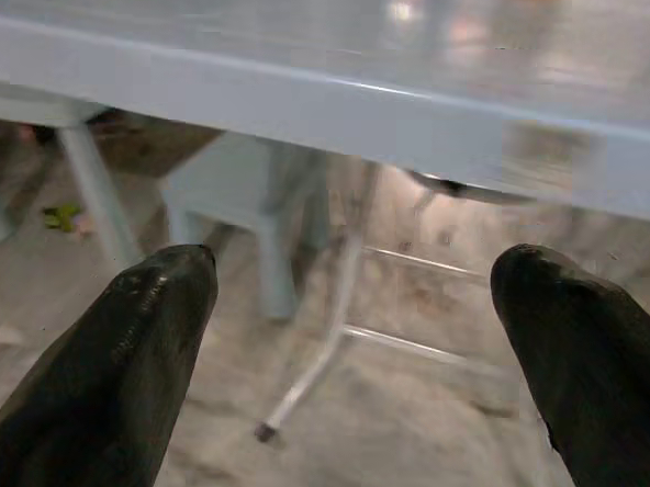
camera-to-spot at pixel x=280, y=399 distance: 91.0 centimetres
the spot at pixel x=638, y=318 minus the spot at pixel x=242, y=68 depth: -15.4 centimetres
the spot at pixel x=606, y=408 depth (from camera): 6.4 centimetres
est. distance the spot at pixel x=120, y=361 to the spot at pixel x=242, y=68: 19.1 centimetres
